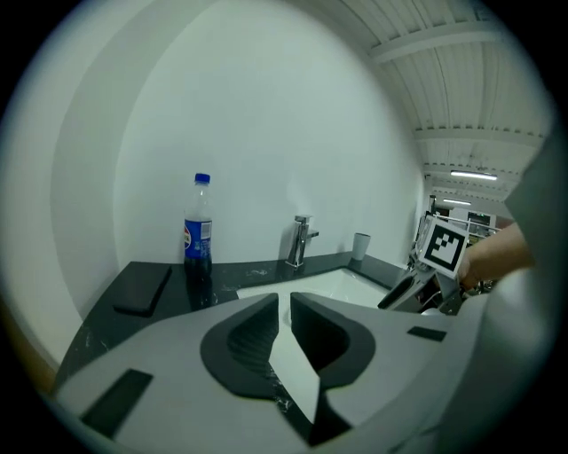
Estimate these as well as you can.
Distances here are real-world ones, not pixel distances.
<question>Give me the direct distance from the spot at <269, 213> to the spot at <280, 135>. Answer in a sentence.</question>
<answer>From the spot at <269, 213> to the spot at <280, 135> it is 0.276 metres.</answer>
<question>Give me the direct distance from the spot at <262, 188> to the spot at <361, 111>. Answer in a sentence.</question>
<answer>From the spot at <262, 188> to the spot at <361, 111> it is 0.858 metres.</answer>
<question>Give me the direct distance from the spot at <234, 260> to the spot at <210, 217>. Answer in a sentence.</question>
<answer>From the spot at <234, 260> to the spot at <210, 217> it is 0.194 metres.</answer>
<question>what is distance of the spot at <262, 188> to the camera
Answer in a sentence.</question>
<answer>The range from the camera to the spot at <262, 188> is 0.421 metres.</answer>
